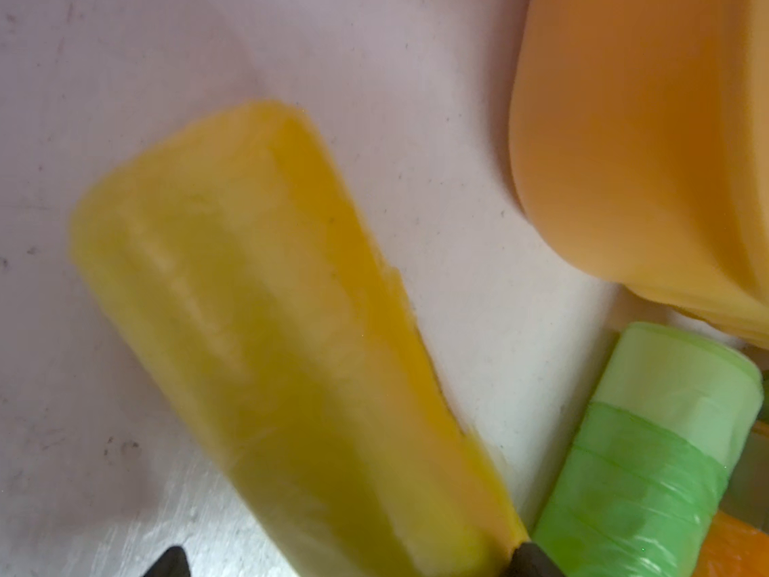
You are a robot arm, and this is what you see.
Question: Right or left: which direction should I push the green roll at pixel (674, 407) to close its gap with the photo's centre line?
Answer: left

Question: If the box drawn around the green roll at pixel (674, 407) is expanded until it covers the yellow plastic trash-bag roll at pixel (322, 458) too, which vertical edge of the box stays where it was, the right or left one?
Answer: right

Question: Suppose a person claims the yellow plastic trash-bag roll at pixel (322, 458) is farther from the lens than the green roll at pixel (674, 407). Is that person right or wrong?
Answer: wrong

